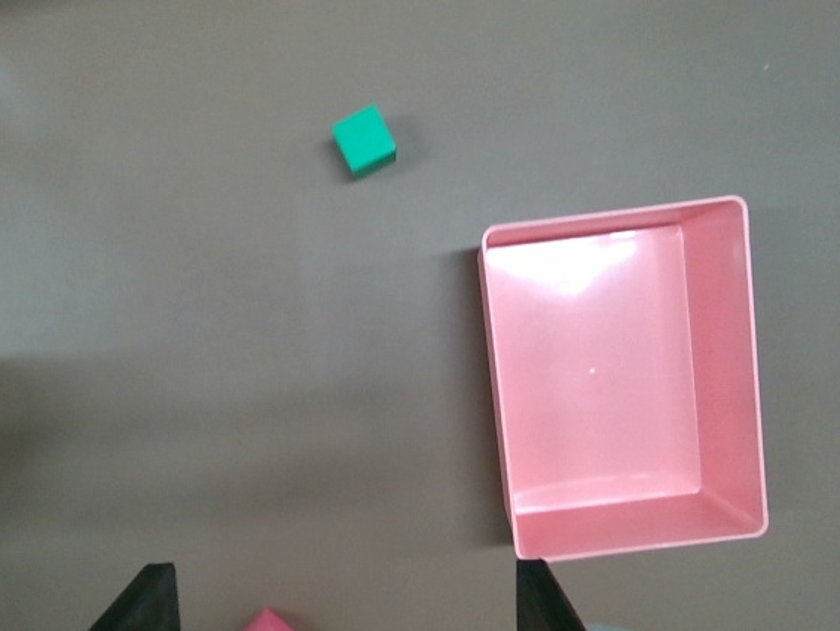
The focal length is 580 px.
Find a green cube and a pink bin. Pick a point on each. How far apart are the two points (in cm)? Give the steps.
Green cube: pixel (367, 145), depth ≈ 57.7 cm
Pink bin: pixel (622, 320), depth ≈ 62.5 cm
Gap across the image ≈ 32.5 cm
Depth gap = 62.5 - 57.7 = 4.8 cm
Distance = sqrt(gap across the image^2 + depth gap^2) = sqrt(32.5^2 + 4.8^2) = 32.9 cm
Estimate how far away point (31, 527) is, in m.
0.665
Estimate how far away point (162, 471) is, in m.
0.655
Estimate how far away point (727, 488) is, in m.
0.599
